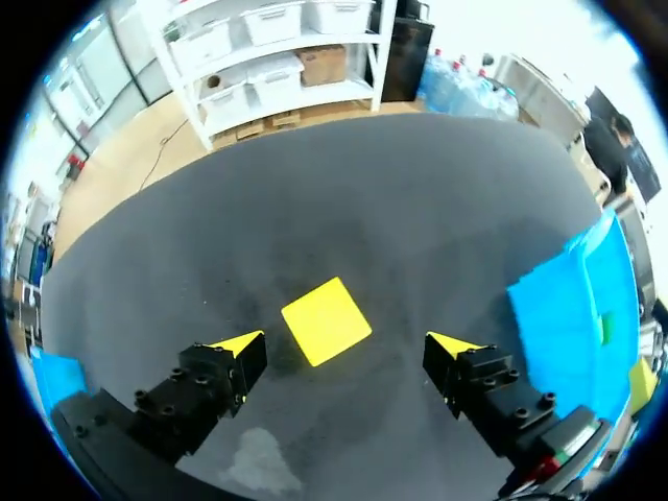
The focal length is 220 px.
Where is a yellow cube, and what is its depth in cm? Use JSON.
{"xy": [326, 320], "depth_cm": 10.2}
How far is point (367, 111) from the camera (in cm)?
123.7
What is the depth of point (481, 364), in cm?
6.4
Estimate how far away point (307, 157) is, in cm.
16.2
